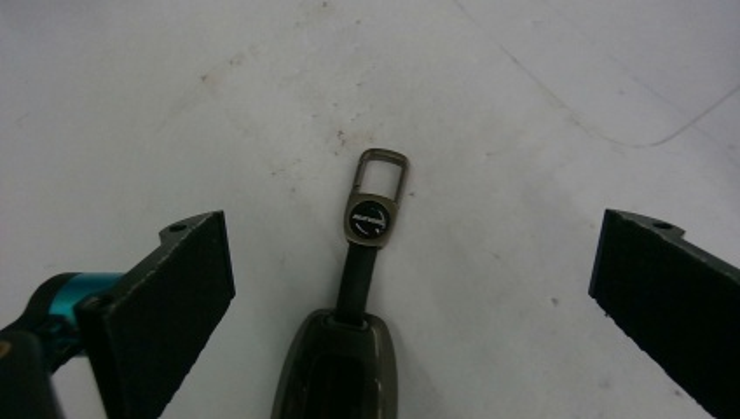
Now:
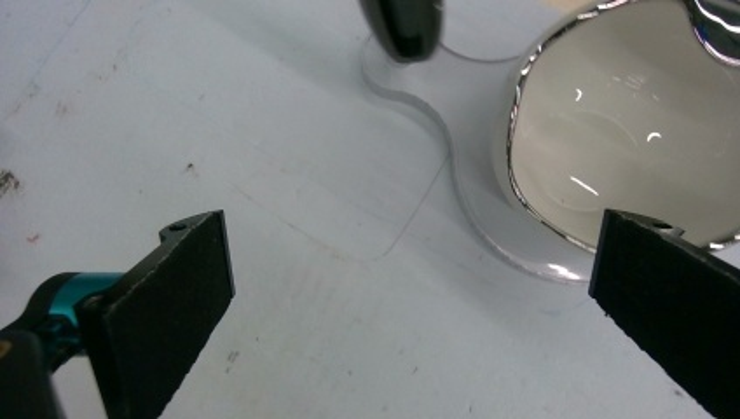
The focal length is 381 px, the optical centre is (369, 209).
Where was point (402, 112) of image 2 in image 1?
out of view
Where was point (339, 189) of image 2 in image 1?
[601, 40]
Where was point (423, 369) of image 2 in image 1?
hidden
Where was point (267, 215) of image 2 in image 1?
[485, 38]
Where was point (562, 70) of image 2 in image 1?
out of view
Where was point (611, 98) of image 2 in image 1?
out of view
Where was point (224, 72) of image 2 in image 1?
out of view
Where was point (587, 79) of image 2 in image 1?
out of view
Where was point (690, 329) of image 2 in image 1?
on the gripper
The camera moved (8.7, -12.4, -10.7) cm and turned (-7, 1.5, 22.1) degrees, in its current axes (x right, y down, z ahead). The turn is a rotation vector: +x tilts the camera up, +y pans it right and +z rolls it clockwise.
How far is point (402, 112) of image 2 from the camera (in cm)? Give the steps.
In image 1: out of view, so can't triangulate
Estimated depth ≈ 28.4 cm
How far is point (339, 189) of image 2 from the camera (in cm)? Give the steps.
In image 1: (601, 40)
Lens distortion: small
Without the rotation = (601, 40) rotated by (7, -1.5, -22.1) degrees = (511, -96)
Parallax in y = -96 - 189 = -285 px
Pixels from centre = -96 - 209 = -305 px
Depth = (focal length × move down - pixels from centre × move ahead) / parallax = (381 × (-12.4) - (-305) × (-10.7)) / (-285) = (-4724.4 - 3263.5) / (-285) = -7987.9 / (-285) = 28.0 cm
